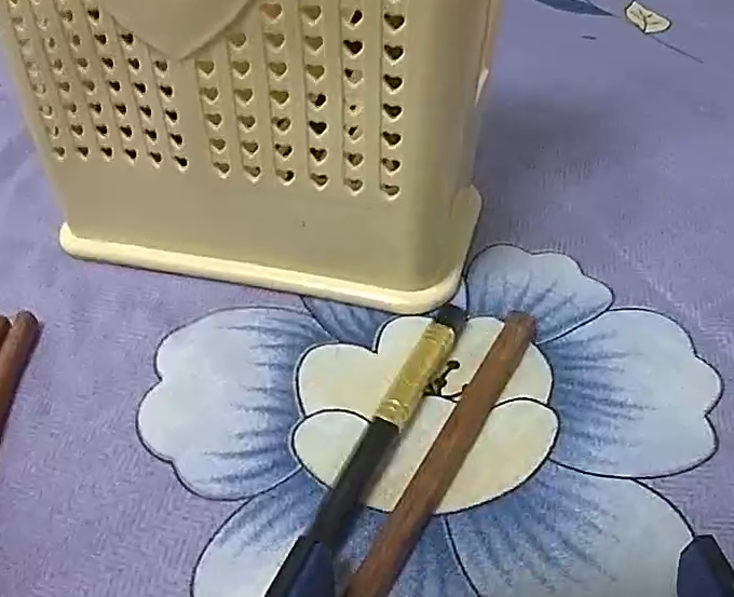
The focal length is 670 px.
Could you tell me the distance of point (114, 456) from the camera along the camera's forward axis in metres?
0.150

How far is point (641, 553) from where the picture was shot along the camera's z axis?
4.89 inches

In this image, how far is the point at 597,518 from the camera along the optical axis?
131 millimetres

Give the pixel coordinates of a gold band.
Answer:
(395, 411)

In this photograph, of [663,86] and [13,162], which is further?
[663,86]

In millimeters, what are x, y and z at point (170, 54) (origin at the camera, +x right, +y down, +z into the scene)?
(-48, -57, 143)

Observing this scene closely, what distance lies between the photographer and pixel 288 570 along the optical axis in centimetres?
10.4

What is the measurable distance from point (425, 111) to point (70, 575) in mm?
127

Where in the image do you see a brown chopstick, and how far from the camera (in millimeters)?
(439,453), 143 millimeters

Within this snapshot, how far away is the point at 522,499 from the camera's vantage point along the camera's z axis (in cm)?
13.7

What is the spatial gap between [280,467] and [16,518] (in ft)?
0.222

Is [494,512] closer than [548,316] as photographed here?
Yes

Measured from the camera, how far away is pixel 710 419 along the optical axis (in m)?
0.147

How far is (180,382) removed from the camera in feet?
0.541

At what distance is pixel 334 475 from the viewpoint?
0.474ft

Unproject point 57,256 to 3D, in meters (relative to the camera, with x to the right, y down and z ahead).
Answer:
(-0.103, -0.016, 0.204)

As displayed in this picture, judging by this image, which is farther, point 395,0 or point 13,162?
point 13,162

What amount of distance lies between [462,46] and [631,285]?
0.305 feet

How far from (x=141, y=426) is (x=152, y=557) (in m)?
0.035
